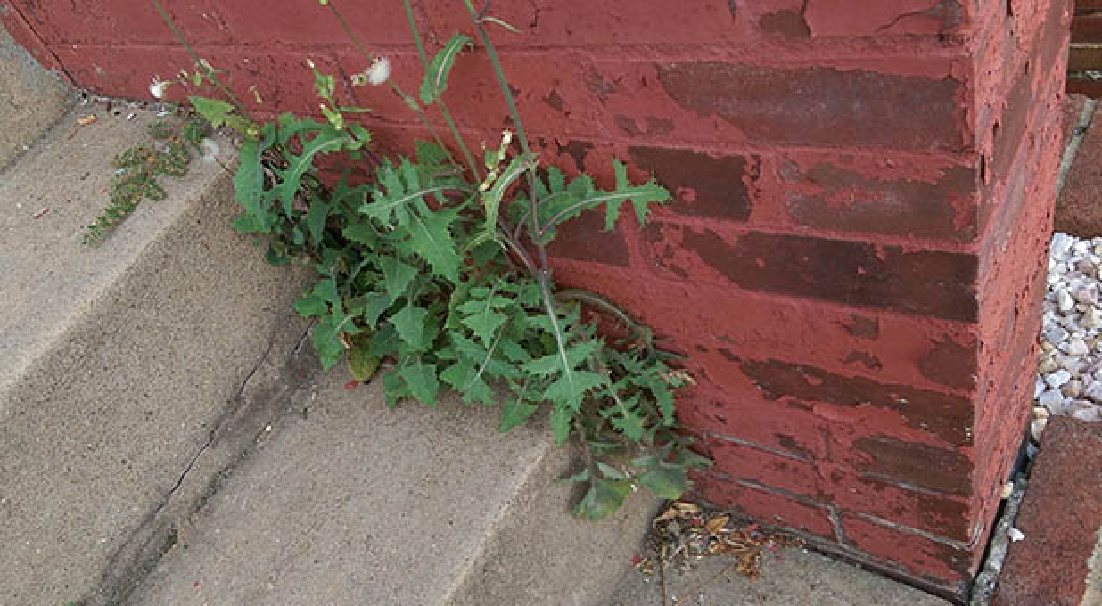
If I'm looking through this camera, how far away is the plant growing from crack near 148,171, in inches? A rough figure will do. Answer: 42 in or so.
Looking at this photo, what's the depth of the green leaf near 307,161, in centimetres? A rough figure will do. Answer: 91 cm or so.
